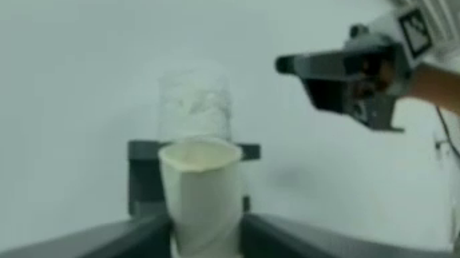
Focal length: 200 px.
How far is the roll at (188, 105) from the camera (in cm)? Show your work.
Real span: about 9.0 cm
Endpoints: (158, 105), (230, 105)
Span in pixels = 230 - 158 = 72 px
Depth = focal length * real span / span in pixels = 200 * 9.0 / 72 = 25.0 cm
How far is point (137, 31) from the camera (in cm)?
34.2
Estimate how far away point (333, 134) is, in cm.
45.2
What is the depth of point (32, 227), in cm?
20.7
